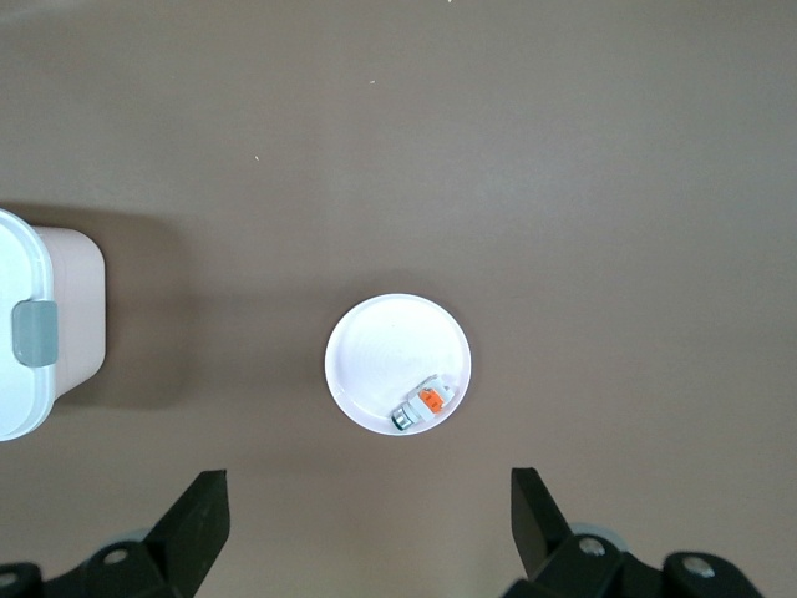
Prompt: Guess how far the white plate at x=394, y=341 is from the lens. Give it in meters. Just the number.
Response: 0.618

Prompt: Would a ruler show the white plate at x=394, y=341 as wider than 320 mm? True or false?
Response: False.

